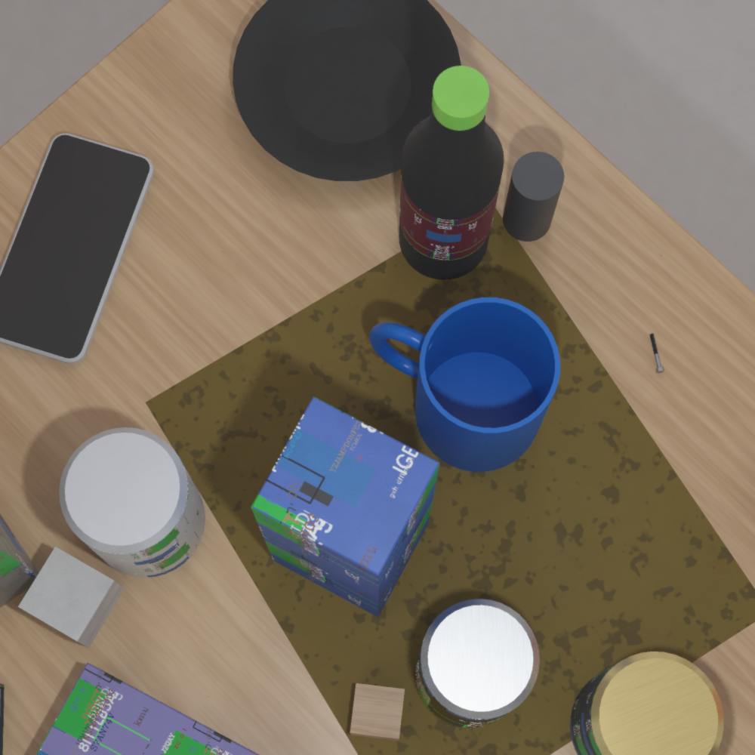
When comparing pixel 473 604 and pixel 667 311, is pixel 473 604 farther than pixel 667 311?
No

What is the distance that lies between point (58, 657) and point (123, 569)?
0.241 ft

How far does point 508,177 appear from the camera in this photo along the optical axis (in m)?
1.10

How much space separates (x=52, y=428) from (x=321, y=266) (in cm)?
20.6

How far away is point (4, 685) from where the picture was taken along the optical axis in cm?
101.8

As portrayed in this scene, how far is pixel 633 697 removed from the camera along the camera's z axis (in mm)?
909

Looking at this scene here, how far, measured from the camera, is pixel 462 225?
0.99m

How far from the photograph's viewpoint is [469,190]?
3.095 feet

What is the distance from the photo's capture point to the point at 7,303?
1.07 metres

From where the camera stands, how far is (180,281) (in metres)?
1.09

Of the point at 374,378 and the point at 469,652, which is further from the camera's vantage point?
the point at 374,378

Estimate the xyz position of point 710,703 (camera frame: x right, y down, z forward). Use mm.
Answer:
(185, 181, 909)

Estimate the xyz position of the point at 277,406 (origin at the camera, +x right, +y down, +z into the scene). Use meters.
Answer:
(-0.065, 0.019, 1.064)

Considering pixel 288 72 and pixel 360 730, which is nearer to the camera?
pixel 360 730

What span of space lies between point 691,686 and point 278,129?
18.01 inches

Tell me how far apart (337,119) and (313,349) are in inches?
6.36

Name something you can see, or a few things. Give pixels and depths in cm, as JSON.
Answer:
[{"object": "bolt", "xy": [656, 355], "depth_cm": 107.0}]

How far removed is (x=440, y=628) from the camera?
907 mm
